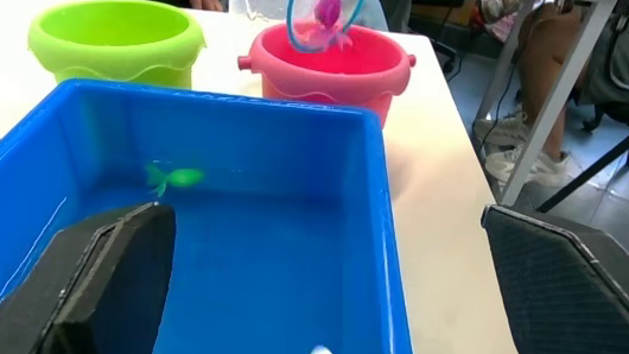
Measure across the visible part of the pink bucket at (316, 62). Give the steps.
True span ≈ 10.7 cm
Edge pixels: (251, 47), (406, 84)
Span in pixels = sqrt((406 - 251)^2 + (84 - 47)^2) = 159 px
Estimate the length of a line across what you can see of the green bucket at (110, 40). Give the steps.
True span ≈ 11.0 cm
Edge pixels: (28, 36), (203, 46)
Span in pixels = sqrt((203 - 28)^2 + (46 - 36)^2) = 175 px
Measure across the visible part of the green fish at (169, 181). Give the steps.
True span ≈ 3.0 cm
Edge pixels: (147, 179), (193, 184)
Span in pixels = sqrt((193 - 147)^2 + (184 - 179)^2) = 46 px
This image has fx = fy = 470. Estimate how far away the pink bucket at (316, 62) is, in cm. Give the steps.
Distance = focal length * true span / span in pixels = 470 * 10.7 / 159 = 31.6 cm
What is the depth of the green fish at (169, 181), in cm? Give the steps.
Distance = focal length * true span / span in pixels = 470 * 3.0 / 46 = 30.7 cm
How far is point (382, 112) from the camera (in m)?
0.317
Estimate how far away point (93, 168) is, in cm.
29.4
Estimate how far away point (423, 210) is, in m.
0.340
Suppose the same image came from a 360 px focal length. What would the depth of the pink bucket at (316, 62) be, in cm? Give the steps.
Distance = focal length * true span / span in pixels = 360 * 10.7 / 159 = 24.2 cm
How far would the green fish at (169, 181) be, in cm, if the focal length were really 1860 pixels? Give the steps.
Distance = focal length * true span / span in pixels = 1860 * 3.0 / 46 = 121.3 cm
